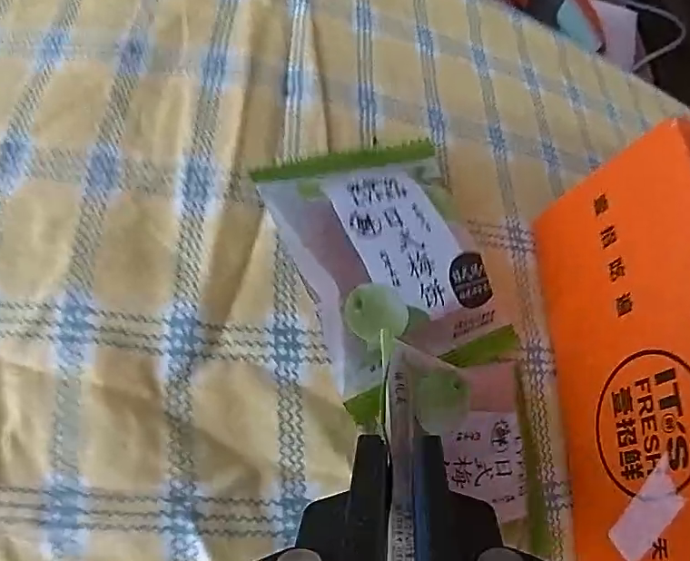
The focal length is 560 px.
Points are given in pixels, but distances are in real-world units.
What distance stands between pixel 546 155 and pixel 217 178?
0.144 meters

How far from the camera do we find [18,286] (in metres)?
0.130

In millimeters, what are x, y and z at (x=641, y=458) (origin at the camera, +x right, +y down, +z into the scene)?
(85, 51, 139)

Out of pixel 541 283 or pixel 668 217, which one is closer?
pixel 668 217

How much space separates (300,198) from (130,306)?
0.191 feet

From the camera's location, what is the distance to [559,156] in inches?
9.24

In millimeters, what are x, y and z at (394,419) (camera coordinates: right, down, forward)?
(11, 33, 130)

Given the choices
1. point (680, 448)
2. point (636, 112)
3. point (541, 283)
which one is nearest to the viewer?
point (680, 448)

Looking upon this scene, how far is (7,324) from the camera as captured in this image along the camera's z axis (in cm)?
12.5

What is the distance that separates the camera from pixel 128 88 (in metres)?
0.164

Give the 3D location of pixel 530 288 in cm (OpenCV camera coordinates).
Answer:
(6.7, 0.2, 19.6)

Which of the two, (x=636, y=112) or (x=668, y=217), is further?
(x=636, y=112)

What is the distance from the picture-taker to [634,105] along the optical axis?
286 mm

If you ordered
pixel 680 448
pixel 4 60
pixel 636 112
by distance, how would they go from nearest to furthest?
1. pixel 680 448
2. pixel 4 60
3. pixel 636 112

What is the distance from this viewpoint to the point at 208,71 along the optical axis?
0.178 m

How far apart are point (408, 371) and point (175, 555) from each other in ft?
0.243

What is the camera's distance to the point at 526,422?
0.561 feet

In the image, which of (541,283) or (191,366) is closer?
(191,366)

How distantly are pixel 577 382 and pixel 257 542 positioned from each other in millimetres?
113

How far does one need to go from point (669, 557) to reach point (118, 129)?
0.665ft

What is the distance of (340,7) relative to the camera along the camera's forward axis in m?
0.213

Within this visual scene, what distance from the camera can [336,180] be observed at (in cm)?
16.9

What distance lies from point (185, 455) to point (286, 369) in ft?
0.118
